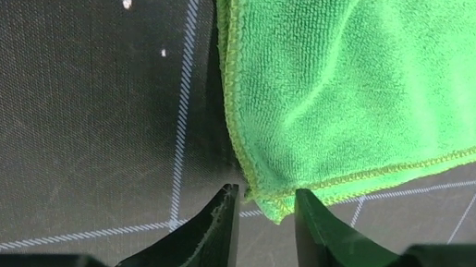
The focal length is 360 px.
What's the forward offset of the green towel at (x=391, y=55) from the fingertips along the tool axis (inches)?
1.8 inches

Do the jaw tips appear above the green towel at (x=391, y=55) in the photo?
no

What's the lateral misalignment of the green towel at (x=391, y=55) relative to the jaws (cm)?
5.3 centimetres right

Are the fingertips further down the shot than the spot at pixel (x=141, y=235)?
no

